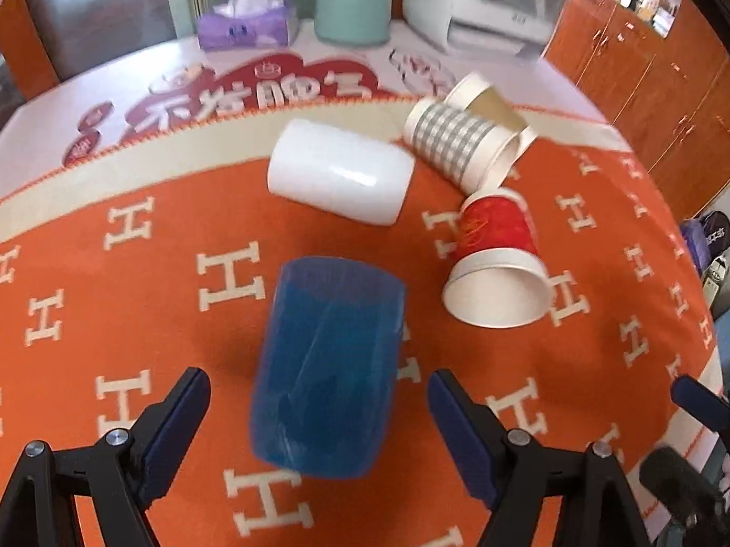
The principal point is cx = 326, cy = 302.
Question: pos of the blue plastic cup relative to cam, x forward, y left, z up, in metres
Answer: (0.147, -0.006, -0.025)

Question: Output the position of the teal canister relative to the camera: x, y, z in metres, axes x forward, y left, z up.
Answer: (0.320, -0.045, 0.376)

